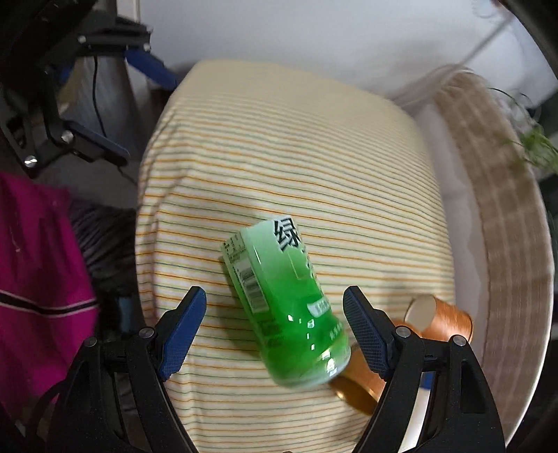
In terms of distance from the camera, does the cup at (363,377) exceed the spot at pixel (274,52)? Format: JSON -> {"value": false}
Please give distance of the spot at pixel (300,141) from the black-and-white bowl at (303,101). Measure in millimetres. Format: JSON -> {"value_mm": null}
